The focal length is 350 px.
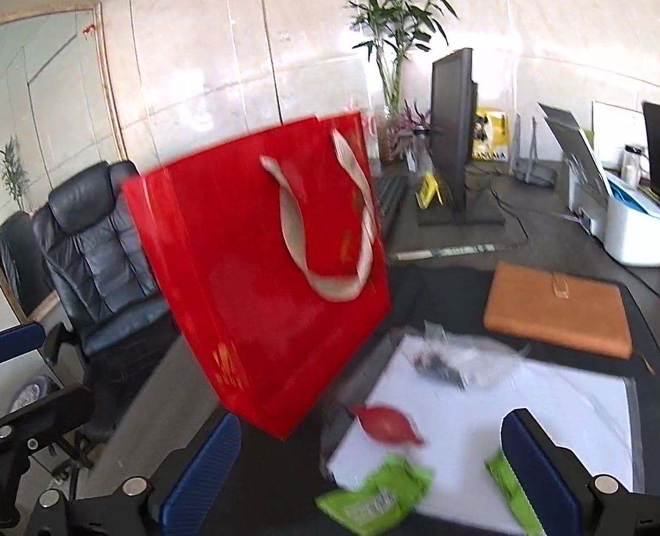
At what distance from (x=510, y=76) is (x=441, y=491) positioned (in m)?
1.471

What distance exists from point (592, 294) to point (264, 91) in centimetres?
150.1

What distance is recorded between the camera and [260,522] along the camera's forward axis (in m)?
0.256

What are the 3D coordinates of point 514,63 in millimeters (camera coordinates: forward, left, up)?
(1084, -708, 876)

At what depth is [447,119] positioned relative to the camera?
25.53 inches

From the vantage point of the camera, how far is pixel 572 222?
68.8 cm

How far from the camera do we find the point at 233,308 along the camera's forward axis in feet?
0.880

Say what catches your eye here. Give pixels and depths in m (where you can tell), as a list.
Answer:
- tan notebook [558, 311]: 0.398 m
- white sheet [545, 419]
- green packet [374, 496]: 0.243 m
- clear plastic bag [457, 361]

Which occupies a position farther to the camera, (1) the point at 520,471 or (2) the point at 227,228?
(2) the point at 227,228

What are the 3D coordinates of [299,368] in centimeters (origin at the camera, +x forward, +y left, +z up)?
(35.8, 3.4, -10.6)

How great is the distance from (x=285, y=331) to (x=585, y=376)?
350mm

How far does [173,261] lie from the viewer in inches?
10.50

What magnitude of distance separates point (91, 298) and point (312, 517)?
129.1 cm

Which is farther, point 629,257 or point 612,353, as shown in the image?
point 629,257

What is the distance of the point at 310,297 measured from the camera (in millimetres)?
349

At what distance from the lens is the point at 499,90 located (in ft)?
3.827

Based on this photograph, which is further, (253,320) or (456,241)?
(456,241)

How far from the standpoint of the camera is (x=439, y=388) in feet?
1.159
